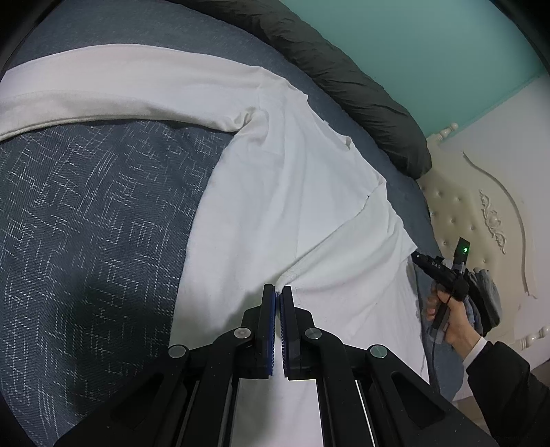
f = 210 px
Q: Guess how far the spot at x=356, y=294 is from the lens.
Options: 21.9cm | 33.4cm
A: 21.9cm
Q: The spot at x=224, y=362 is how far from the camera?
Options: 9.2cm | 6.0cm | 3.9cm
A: 6.0cm
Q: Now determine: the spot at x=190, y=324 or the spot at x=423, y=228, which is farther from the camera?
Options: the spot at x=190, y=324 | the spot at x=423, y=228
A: the spot at x=423, y=228
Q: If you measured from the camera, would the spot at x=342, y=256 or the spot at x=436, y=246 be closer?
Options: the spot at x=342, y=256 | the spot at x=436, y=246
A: the spot at x=342, y=256
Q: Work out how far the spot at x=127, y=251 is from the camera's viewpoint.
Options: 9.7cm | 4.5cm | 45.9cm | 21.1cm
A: 9.7cm
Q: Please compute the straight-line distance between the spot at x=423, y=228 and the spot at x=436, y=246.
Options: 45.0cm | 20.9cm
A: 20.9cm
